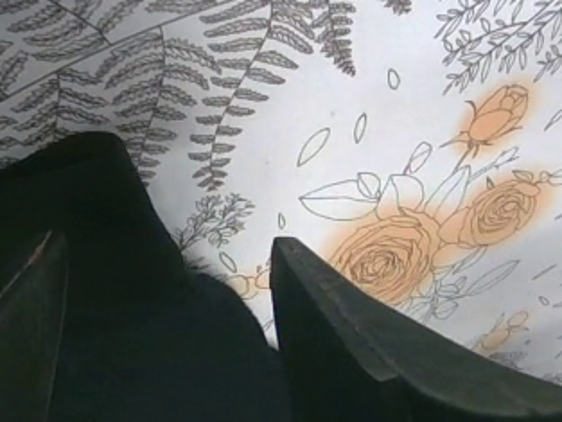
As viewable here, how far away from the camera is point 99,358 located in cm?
19.3

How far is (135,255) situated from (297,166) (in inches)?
1.90

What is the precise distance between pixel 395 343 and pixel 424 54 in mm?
108

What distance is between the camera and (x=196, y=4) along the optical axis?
0.148m

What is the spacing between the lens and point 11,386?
9.8 cm

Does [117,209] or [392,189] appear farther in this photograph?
[392,189]

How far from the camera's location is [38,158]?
155mm

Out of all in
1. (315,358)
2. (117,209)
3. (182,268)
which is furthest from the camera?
(182,268)

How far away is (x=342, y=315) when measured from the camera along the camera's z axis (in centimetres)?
10.1

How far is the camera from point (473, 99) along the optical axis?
0.647ft

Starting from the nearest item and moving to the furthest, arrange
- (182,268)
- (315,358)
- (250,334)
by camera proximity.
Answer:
1. (315,358)
2. (182,268)
3. (250,334)

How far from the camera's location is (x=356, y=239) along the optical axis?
0.215 m

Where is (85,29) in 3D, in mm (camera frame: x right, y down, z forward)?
(-41, -38, 141)

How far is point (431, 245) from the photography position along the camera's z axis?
0.230 meters

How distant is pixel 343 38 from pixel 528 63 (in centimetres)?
5.8

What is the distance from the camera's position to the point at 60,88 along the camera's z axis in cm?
14.7

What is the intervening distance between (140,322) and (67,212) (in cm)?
4.4

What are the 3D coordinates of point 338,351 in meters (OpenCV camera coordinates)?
(0.007, 0.017, 0.091)

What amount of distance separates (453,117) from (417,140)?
11 millimetres

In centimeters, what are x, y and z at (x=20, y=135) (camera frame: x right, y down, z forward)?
(-5.8, -1.7, 15.0)

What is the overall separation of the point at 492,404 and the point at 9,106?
116mm

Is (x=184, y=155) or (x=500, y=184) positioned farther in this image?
(x=500, y=184)
